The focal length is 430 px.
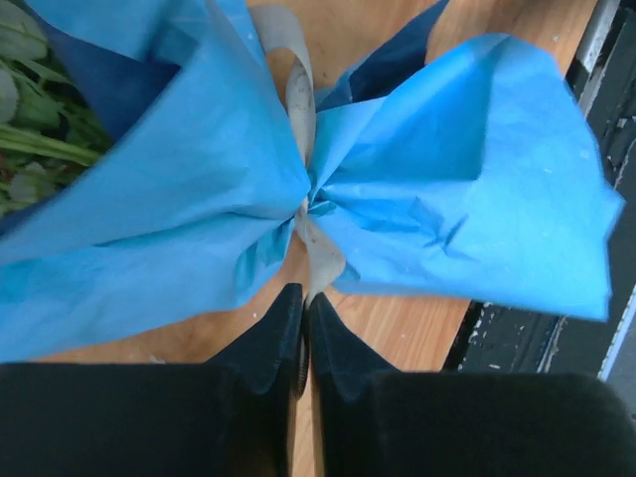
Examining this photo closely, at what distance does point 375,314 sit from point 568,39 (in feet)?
0.760

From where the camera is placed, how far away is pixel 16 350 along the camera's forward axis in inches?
6.90

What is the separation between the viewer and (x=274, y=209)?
0.185 metres

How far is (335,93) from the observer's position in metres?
0.211

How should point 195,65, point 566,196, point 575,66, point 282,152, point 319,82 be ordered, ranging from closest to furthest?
point 195,65 → point 282,152 → point 566,196 → point 319,82 → point 575,66

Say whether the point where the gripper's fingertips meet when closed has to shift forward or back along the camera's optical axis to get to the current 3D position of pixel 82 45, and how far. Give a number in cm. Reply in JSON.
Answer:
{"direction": "back", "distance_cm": 2.3}

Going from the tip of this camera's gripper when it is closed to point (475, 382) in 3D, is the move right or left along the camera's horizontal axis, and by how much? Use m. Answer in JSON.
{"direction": "right", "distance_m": 0.018}

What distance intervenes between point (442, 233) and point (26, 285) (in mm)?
181

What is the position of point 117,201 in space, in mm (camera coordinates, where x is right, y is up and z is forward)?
(-68, 13, 143)

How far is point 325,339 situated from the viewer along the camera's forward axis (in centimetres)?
9.7

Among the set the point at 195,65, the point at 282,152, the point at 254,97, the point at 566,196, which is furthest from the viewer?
the point at 566,196

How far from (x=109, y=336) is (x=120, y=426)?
0.183m

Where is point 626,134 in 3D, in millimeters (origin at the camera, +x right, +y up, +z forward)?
(226, 76, 318)

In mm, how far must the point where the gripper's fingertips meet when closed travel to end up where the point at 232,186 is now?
48

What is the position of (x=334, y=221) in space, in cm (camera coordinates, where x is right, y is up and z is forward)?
(0.8, 0.8, 20.3)

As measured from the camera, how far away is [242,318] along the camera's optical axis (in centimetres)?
26.4

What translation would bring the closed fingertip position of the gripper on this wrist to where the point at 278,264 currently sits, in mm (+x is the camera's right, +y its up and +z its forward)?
(-15, 7, 68)

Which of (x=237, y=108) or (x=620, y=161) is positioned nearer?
(x=237, y=108)

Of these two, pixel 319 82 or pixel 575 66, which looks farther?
pixel 575 66

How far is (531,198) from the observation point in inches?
8.03

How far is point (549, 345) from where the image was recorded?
1.051ft

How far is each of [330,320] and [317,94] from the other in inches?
6.77

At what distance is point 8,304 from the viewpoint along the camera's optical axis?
172mm

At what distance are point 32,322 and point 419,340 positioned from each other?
228 millimetres

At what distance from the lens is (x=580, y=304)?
0.214m

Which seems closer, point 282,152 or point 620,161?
point 282,152
